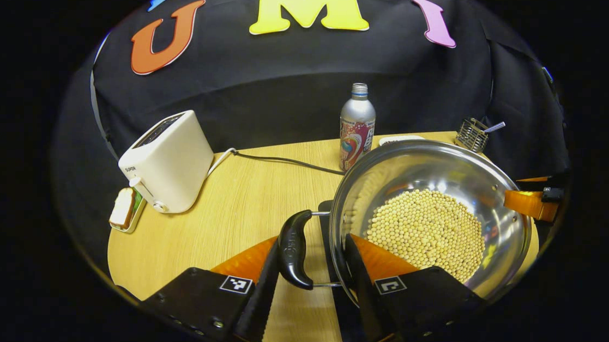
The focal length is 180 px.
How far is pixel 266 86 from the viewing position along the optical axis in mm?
460

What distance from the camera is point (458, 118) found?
0.47m

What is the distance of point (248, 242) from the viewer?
0.806ft

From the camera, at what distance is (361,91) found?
252 millimetres

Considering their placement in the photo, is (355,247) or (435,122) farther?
(435,122)

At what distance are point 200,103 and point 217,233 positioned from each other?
1.491ft

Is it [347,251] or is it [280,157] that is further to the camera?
[280,157]

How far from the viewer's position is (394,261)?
0.09 metres

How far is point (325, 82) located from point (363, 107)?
0.28 m

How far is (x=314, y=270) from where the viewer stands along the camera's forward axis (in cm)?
19.8

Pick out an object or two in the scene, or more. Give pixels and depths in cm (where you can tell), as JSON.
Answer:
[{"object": "shiny stainless-steel pot", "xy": [408, 168], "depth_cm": 19.9}, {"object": "silver drink bottle", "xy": [356, 127], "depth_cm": 28.0}, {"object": "white toaster", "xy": [168, 159]}, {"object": "light wooden table", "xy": [233, 211], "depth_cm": 29.7}]

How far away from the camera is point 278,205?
30.4 cm

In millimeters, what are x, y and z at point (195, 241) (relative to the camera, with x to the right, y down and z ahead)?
(-199, 145, 246)

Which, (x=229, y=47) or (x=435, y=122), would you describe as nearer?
(x=229, y=47)

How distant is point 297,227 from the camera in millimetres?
130

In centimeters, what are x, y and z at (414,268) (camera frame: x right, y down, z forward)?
(6.4, 6.9, 7.4)

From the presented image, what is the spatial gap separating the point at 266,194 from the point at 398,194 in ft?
0.76

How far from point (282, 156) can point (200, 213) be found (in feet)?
0.80
